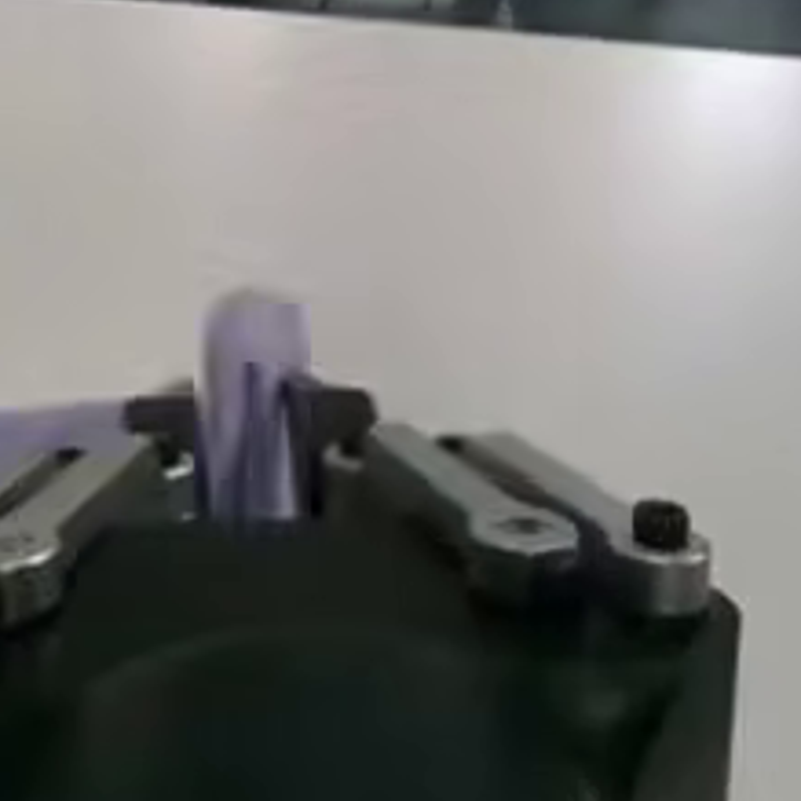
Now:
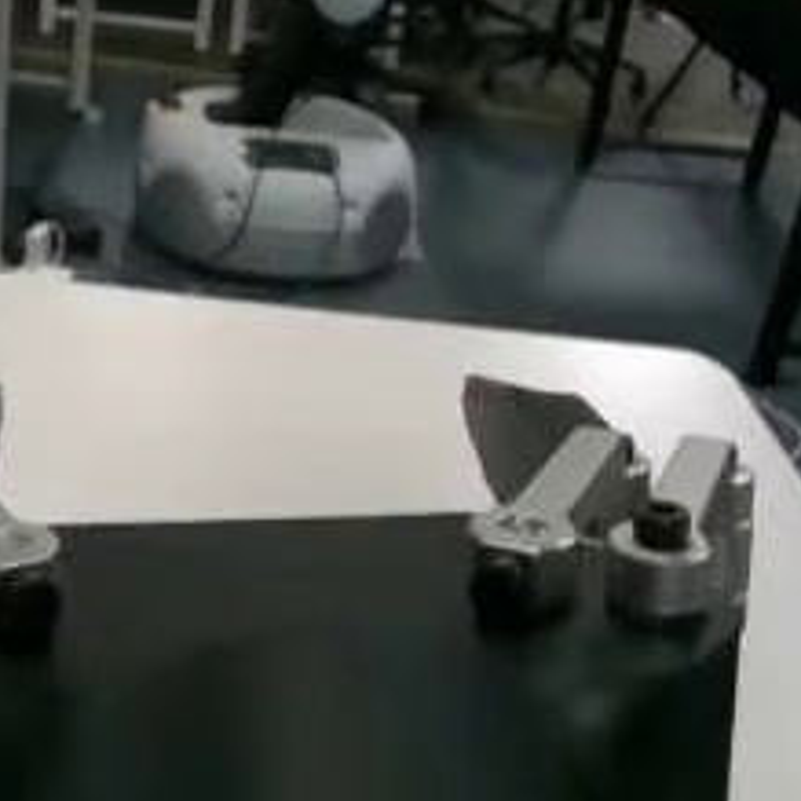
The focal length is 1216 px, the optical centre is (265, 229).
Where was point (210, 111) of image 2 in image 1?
out of view
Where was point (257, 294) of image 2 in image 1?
hidden
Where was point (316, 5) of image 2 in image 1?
out of view
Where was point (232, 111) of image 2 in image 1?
out of view
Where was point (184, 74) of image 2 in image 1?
out of view
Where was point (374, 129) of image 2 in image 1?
out of view
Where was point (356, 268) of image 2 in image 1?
hidden
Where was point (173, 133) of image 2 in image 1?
out of view
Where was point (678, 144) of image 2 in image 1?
out of view
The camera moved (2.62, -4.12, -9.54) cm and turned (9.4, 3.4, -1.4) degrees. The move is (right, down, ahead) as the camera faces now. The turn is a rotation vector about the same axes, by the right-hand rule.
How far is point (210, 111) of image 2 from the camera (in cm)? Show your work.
In image 1: out of view, so can't triangulate
Depth ≈ 249.8 cm
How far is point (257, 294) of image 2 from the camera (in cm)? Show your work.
In image 1: hidden, so can't triangulate
Depth ≈ 234.9 cm
